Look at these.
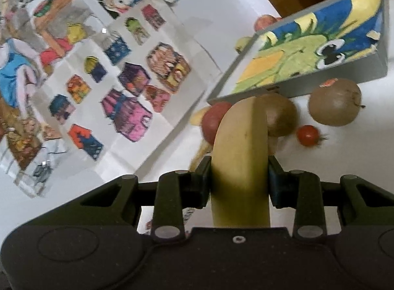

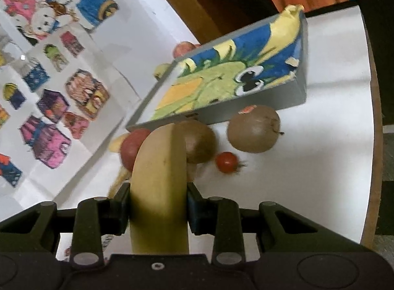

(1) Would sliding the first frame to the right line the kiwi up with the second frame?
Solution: no
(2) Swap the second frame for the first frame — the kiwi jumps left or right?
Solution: right
